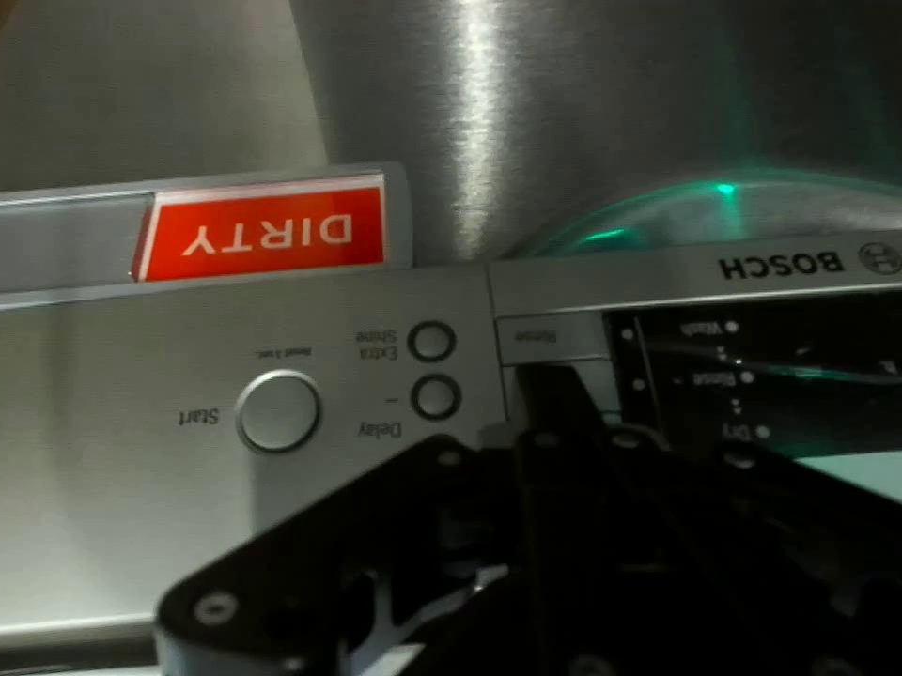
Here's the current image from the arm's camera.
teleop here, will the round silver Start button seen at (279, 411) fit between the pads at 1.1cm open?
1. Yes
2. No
2.

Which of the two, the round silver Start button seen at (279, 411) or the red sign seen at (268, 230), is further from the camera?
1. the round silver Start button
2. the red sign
2.

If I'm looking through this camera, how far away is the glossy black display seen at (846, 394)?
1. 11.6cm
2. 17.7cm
2.

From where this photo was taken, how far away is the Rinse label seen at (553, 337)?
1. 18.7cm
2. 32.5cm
1.

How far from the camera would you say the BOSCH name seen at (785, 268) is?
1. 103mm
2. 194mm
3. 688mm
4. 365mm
2.

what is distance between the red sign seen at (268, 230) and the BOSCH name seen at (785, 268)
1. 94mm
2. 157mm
2.

